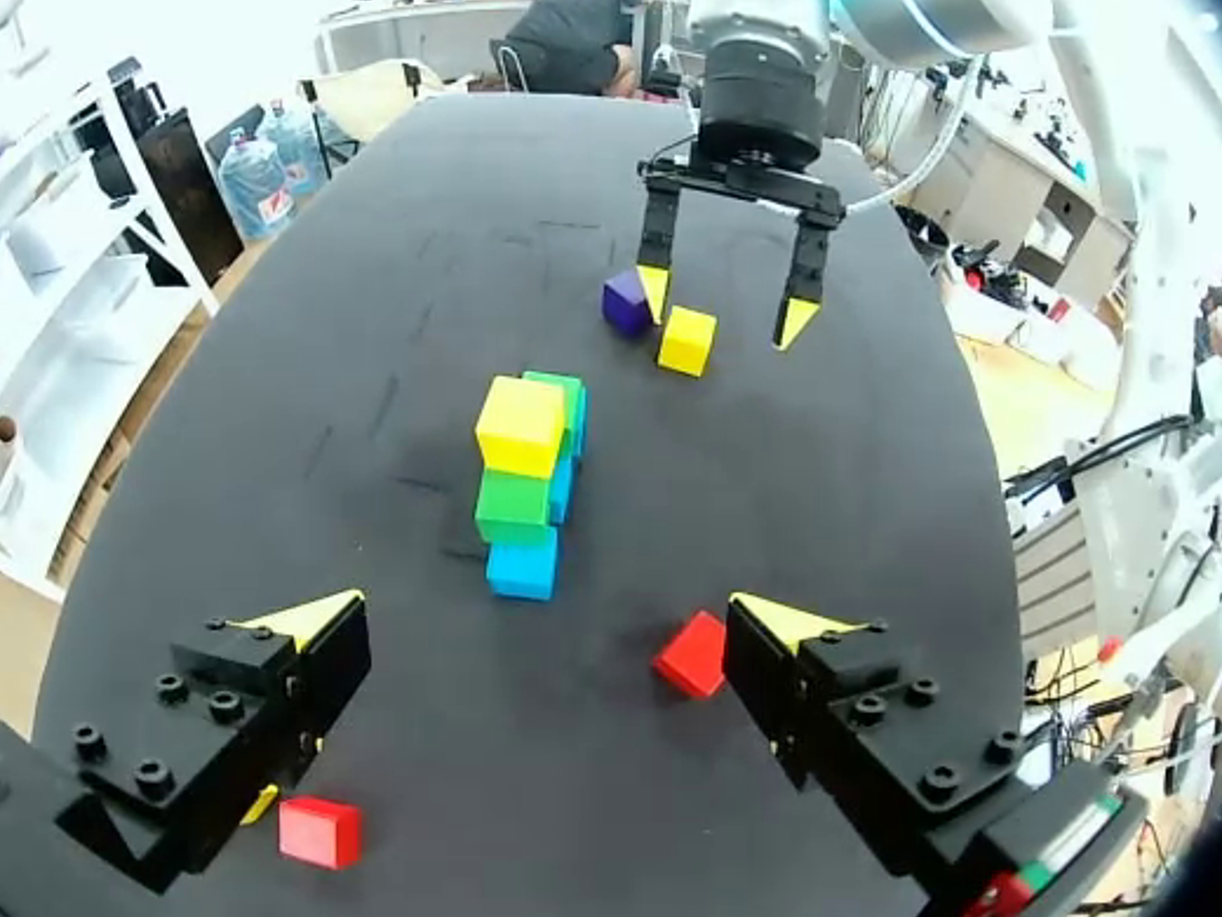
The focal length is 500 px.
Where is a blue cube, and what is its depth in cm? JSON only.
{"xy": [518, 572], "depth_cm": 22.1}
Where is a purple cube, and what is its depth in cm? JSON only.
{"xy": [623, 302], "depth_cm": 32.6}
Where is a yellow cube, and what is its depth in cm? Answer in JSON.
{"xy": [518, 431], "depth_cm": 19.5}
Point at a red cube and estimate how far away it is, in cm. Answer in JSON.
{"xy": [692, 661], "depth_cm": 19.5}
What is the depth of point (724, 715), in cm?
20.3
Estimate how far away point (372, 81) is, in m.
1.23
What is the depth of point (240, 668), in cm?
6.0
